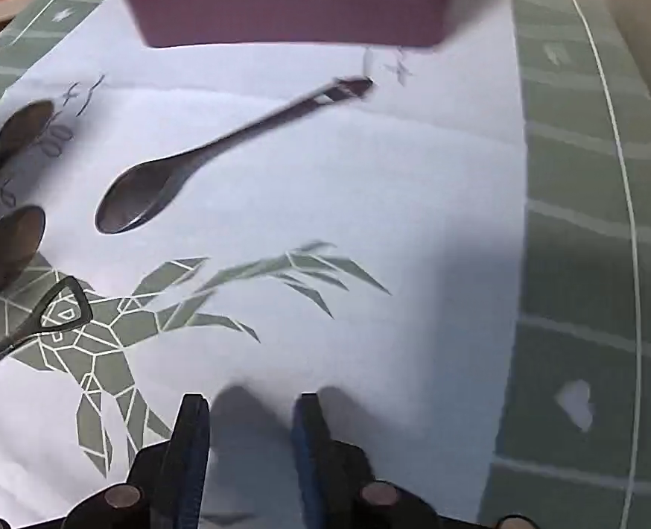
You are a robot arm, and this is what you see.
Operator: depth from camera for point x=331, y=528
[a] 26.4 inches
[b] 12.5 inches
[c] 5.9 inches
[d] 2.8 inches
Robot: d
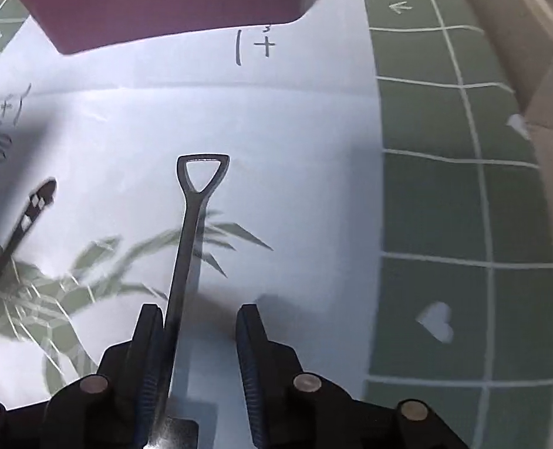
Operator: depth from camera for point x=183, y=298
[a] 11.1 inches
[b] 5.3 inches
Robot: b
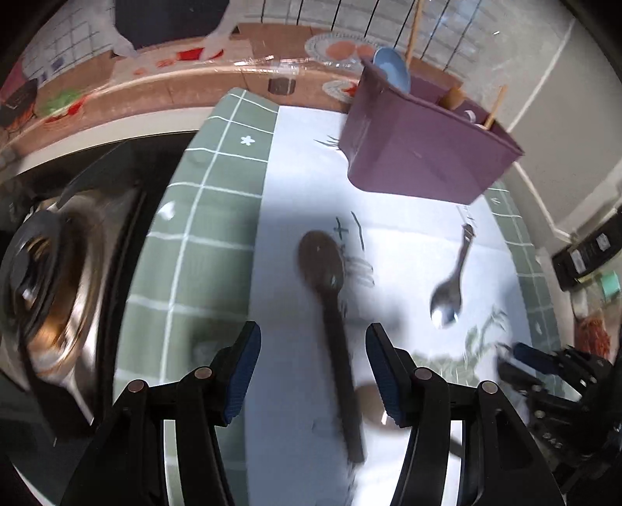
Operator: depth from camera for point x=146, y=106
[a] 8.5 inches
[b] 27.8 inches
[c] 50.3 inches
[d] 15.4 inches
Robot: a
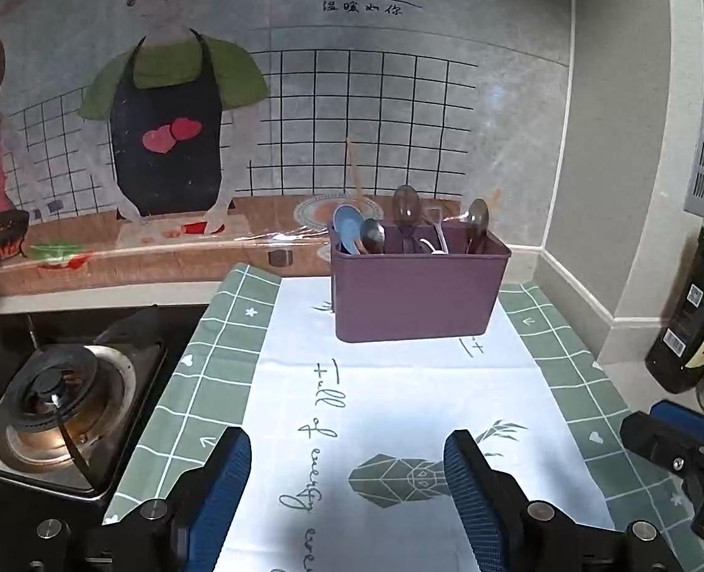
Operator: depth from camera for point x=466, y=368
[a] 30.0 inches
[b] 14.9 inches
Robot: b
